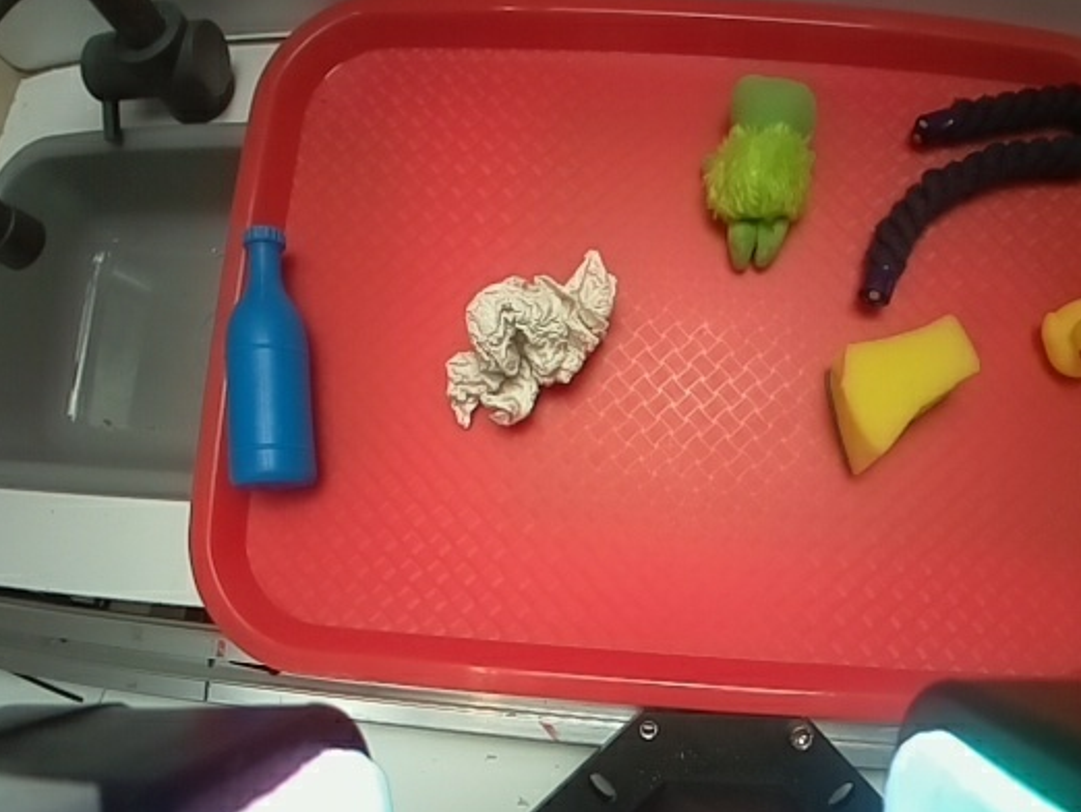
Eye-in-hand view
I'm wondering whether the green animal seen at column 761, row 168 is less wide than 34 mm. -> No.
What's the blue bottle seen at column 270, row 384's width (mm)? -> About 32 mm.
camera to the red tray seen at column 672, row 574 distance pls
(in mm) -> About 286 mm.
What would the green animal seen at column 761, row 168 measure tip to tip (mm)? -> About 80 mm.
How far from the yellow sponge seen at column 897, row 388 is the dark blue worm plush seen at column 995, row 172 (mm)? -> About 115 mm.
